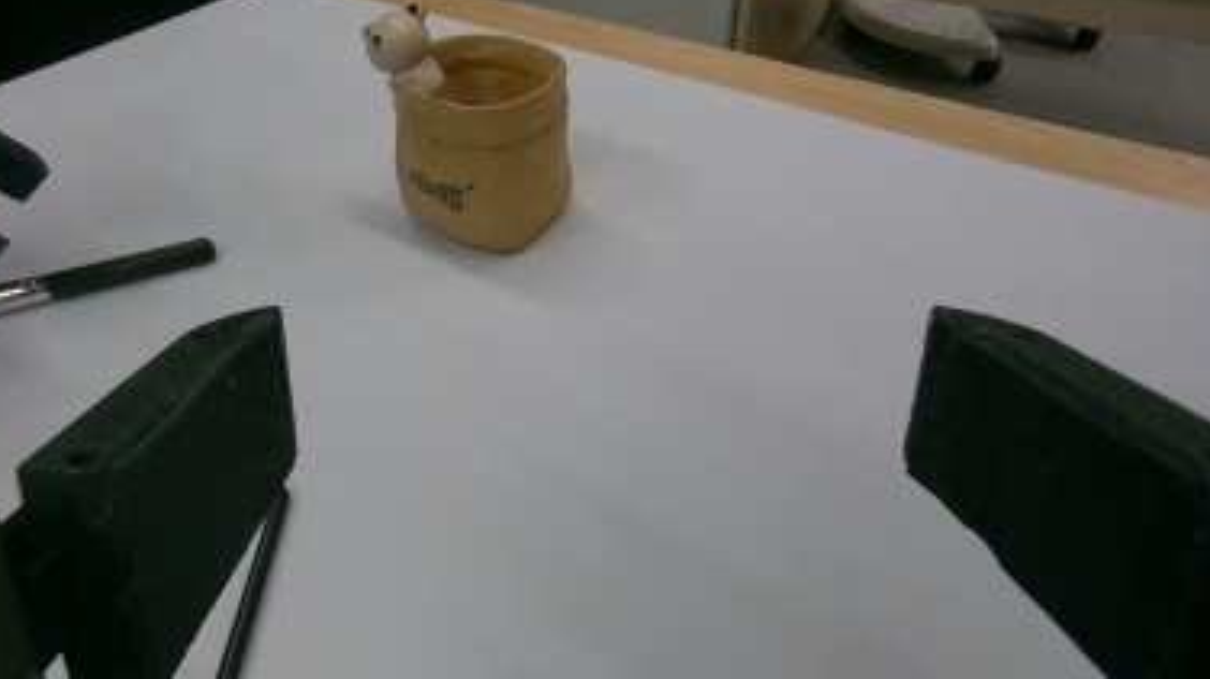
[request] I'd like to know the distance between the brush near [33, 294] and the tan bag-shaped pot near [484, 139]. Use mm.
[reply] Approximately 220 millimeters.
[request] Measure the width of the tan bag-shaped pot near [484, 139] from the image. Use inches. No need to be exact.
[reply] Approximately 3 inches.
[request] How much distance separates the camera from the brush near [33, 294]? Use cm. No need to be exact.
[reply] Approximately 32 centimeters.
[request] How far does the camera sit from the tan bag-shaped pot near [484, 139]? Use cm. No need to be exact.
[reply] Approximately 29 centimeters.
